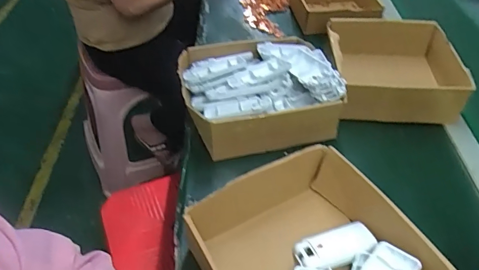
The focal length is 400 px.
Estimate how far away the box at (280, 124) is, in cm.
62.1
